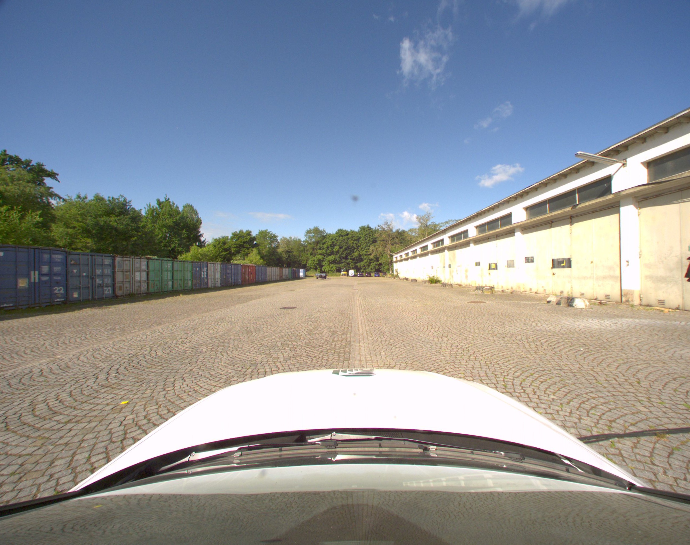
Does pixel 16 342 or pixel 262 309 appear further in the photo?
pixel 262 309

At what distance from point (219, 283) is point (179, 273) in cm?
637

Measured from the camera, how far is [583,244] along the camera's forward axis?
10976 mm

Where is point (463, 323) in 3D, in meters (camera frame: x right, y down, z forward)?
(3.06, 1.40, 6.99)

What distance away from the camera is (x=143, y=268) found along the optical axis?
55.8 ft

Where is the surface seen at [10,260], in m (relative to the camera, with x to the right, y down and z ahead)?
(-13.58, -0.43, 10.34)

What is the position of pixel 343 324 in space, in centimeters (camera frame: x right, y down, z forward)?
(-18, 153, 750)

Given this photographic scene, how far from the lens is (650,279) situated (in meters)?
8.53

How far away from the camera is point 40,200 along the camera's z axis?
98.3 feet

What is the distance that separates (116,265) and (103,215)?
31080mm

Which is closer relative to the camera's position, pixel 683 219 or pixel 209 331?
pixel 209 331

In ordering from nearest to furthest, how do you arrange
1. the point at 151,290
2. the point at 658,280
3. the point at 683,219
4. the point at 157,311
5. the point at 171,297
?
the point at 683,219 → the point at 658,280 → the point at 157,311 → the point at 171,297 → the point at 151,290

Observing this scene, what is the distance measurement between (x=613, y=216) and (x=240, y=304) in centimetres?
1620

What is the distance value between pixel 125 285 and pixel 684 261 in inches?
979

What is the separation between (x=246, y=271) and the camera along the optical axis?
3378 centimetres

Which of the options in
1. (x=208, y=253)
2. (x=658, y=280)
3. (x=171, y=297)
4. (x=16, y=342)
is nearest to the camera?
(x=16, y=342)

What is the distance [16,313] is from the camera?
9.99 meters

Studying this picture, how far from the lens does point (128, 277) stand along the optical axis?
52.2 feet

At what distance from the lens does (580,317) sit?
282 inches

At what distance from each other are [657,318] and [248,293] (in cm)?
2108

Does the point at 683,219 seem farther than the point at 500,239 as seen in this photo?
No

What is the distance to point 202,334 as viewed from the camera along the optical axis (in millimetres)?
6278

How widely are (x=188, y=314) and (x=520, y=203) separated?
57.9ft
